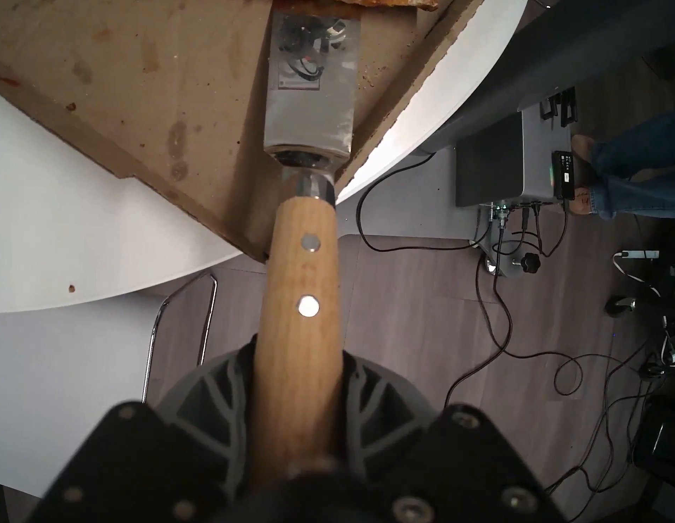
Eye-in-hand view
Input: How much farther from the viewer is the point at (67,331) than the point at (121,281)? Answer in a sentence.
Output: Measured from the camera, the point at (67,331) sits behind the point at (121,281) by 228 millimeters.
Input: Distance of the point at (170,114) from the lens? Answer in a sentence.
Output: The camera is separated from the point at (170,114) by 181 millimeters.
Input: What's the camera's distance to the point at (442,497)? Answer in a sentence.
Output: In this image, the depth of the point at (442,497) is roughly 57 millimeters.
